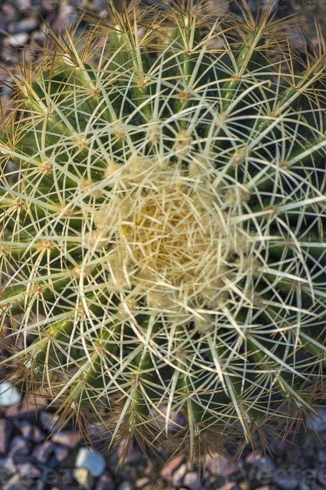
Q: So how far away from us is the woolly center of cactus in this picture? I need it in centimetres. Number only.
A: 39.5
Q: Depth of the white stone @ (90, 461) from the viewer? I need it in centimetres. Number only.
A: 57.8
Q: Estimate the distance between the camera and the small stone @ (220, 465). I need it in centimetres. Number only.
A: 56.7
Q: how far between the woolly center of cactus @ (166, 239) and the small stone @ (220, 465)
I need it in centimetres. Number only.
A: 24.7
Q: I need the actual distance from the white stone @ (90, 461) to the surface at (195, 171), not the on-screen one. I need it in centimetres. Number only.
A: 28.9
